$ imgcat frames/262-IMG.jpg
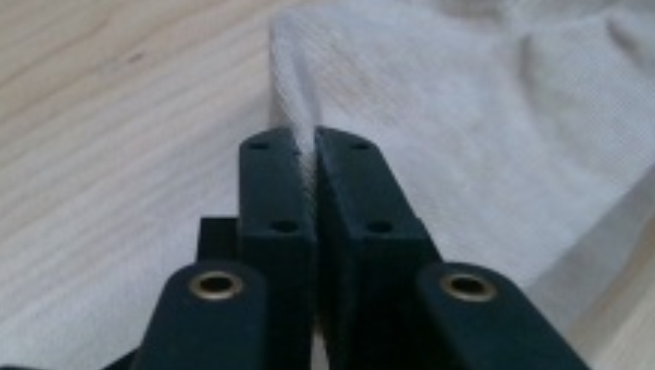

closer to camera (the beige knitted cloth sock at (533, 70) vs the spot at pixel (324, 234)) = spot at pixel (324, 234)
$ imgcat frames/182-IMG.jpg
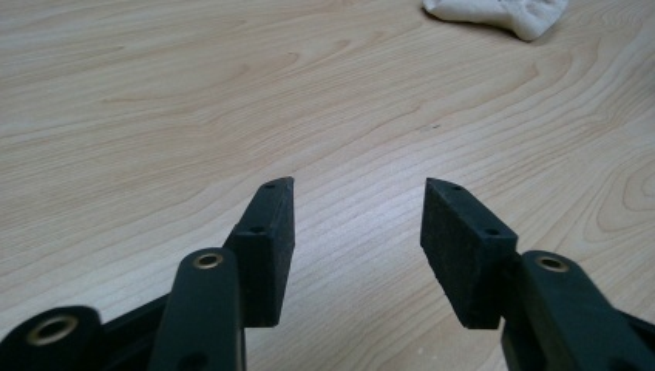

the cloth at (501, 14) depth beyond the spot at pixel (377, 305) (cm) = 15
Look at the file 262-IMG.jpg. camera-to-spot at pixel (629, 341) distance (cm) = 18
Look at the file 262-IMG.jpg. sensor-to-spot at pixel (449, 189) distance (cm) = 14
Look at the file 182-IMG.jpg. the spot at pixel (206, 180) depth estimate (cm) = 19
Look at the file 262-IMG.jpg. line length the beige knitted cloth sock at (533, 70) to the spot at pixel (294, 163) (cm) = 9
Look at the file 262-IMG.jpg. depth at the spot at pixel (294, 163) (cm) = 10
